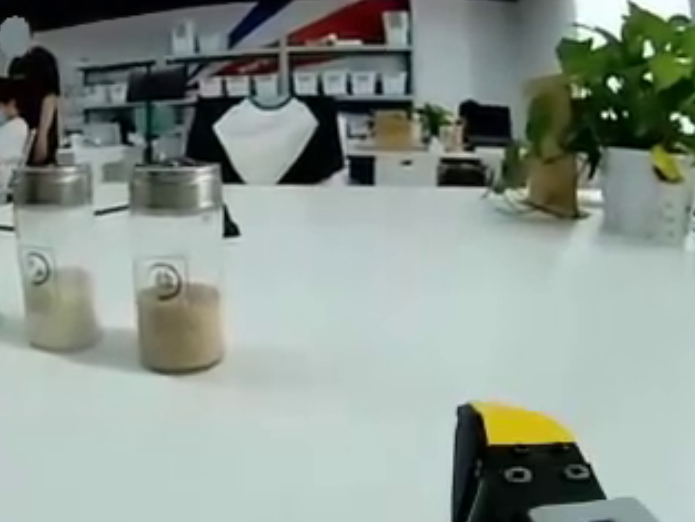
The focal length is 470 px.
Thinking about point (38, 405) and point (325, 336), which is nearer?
point (38, 405)

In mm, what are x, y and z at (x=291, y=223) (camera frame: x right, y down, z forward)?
(-84, -57, 708)

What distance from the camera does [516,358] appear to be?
0.304 m

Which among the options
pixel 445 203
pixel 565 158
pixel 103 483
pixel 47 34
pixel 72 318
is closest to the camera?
pixel 103 483

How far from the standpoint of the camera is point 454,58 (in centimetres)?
455.3

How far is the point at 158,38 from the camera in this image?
14.228 feet

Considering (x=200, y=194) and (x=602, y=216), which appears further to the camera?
(x=602, y=216)

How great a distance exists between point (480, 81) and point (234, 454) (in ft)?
16.470

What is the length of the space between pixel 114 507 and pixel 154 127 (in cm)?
401.1

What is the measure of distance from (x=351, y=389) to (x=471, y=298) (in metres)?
0.187

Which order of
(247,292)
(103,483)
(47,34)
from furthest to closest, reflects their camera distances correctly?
(47,34), (247,292), (103,483)

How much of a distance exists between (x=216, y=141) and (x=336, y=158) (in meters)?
0.365

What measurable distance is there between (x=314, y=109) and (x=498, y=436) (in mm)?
1357

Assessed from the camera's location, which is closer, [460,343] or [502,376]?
[502,376]

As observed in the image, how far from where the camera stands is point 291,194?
3.396 feet

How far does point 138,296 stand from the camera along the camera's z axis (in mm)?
254

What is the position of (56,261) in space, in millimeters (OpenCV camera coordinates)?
(-174, 4, 248)

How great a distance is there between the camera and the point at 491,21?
14.649 ft

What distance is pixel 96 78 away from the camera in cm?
429.9

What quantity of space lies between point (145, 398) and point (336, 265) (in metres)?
0.294

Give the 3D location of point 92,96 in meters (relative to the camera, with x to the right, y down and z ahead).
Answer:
(-2.702, -1.778, 4.328)

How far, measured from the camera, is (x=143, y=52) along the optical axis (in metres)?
4.340

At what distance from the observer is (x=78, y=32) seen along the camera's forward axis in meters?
4.132
